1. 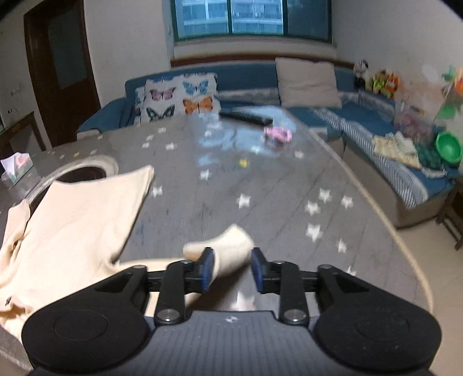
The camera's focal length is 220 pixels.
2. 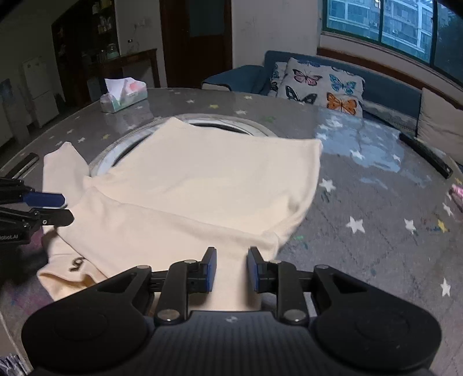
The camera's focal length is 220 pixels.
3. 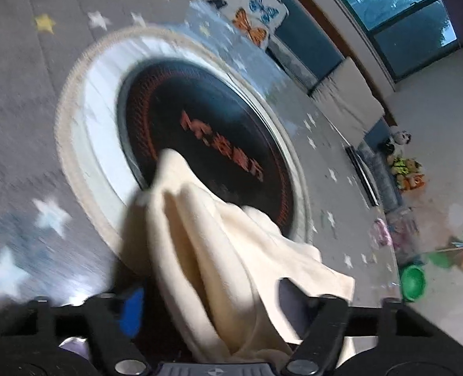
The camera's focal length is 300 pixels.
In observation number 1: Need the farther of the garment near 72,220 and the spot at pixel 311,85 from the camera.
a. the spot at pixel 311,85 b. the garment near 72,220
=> a
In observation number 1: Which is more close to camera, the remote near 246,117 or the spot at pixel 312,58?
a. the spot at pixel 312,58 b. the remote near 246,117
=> b
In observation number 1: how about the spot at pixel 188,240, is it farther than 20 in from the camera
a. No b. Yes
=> a
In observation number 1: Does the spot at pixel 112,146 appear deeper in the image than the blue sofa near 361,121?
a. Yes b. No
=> b
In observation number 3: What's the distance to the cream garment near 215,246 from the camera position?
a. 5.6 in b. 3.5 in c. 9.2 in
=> a
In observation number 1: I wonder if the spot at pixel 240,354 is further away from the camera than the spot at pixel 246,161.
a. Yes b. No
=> b
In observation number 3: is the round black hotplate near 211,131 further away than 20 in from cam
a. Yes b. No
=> b
